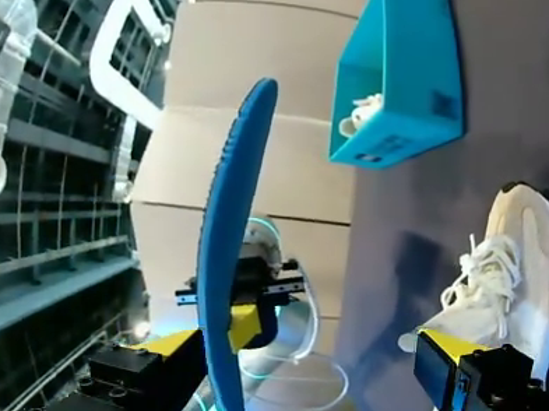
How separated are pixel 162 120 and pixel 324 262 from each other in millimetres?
1439

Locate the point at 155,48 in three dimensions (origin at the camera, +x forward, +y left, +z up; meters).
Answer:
(6.082, 3.005, 3.856)

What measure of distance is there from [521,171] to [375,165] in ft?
1.416

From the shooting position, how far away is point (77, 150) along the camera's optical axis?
5.074 m

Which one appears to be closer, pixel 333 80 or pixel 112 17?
pixel 333 80

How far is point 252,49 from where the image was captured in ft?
5.864

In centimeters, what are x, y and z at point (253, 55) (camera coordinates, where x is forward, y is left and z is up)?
(179.8, 16.4, 100.9)

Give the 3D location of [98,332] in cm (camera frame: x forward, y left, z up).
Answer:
(584.2, 446.2, -296.2)

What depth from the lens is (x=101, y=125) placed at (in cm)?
581.4

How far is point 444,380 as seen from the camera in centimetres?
7.2

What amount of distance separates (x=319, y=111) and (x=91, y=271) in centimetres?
643.6

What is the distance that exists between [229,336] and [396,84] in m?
0.379

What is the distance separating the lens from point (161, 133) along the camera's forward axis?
1.827m

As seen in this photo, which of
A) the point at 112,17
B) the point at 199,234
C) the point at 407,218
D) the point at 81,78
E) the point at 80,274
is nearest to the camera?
the point at 407,218

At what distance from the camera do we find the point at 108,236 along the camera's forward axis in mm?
6988

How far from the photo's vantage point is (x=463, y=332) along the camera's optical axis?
0.171m

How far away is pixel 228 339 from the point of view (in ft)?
0.604

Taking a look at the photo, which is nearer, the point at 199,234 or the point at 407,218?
the point at 407,218

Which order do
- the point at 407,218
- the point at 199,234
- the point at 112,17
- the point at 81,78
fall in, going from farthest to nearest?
the point at 81,78
the point at 112,17
the point at 199,234
the point at 407,218

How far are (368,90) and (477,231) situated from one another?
55.0cm

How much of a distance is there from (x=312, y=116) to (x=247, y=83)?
1.631ft

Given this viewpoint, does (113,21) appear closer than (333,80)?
No

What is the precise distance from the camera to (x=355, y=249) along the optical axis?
2.847 ft
